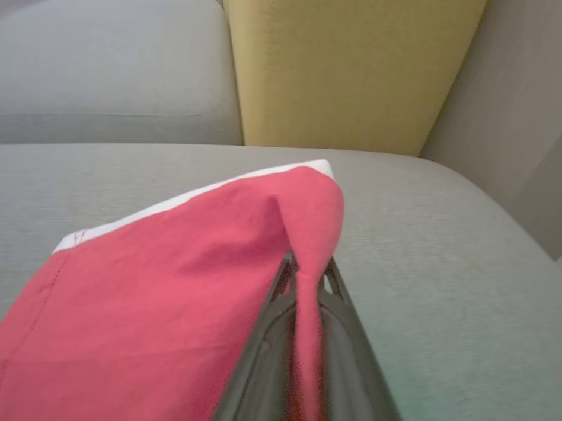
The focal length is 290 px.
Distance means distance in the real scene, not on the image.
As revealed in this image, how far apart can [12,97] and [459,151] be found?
65.1 centimetres

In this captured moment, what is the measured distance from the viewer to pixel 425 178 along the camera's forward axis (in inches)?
12.99

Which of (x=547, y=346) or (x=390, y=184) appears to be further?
(x=390, y=184)

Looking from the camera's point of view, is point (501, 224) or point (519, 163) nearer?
point (501, 224)

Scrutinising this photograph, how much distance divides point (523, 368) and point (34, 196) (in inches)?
13.79

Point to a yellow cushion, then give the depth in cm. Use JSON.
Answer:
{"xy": [351, 68], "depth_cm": 38.5}

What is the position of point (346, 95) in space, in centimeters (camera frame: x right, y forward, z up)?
(9.0, 40.7, 15.7)

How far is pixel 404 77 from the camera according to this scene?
0.40 meters

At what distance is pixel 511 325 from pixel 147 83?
546 mm

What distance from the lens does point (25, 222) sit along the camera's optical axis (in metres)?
0.20

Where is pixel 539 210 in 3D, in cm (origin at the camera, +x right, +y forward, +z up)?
(36.2, 37.7, 0.1)

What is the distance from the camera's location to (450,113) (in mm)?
451

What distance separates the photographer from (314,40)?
0.36 metres

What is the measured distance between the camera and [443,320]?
0.578ft

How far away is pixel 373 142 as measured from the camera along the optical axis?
1.514 feet

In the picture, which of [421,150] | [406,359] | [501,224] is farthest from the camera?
[421,150]

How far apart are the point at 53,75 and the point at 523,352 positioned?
64.4cm

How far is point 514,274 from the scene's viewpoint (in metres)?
0.21
